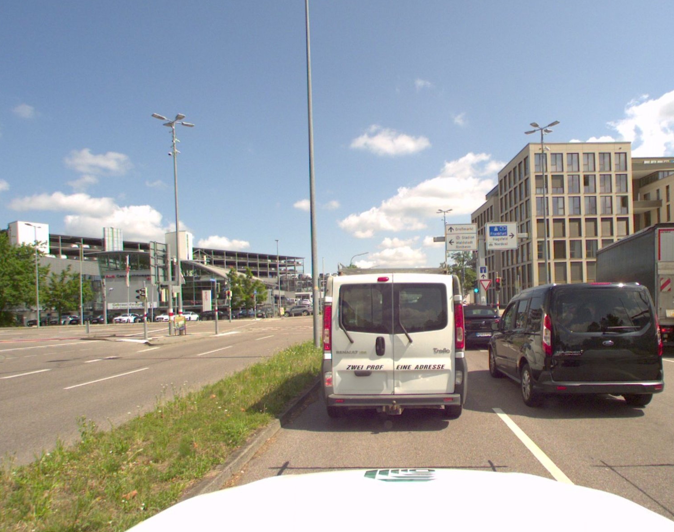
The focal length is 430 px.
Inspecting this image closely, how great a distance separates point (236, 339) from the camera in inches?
901

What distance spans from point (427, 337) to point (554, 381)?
1.87 meters

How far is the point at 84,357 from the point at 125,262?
45.7 metres

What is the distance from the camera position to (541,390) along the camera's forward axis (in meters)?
5.48

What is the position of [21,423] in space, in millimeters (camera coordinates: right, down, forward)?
(-4402, 2243, 6663)

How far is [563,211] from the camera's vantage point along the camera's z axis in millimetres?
67408

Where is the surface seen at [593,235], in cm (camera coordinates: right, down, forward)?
(4163, -489, 6612)

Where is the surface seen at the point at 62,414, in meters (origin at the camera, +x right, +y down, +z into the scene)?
(-4.12, 2.26, 7.07)

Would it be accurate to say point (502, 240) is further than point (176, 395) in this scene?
Yes

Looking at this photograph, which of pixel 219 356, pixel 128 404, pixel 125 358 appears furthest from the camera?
pixel 125 358

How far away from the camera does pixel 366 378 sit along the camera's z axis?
17.2ft

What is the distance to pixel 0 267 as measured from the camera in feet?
204

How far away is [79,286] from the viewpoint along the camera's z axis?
59.6 m

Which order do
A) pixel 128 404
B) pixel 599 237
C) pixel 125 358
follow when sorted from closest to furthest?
pixel 128 404 < pixel 125 358 < pixel 599 237

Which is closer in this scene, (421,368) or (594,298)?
(421,368)

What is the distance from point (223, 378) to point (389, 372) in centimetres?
441

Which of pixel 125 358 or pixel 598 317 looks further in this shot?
pixel 125 358

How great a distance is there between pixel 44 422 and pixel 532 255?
70483 millimetres

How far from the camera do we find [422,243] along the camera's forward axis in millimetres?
28449

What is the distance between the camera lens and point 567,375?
5.30 meters

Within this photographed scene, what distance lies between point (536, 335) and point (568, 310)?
2.17 feet

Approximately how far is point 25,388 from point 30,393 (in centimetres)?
103

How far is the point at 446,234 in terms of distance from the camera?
28067 millimetres
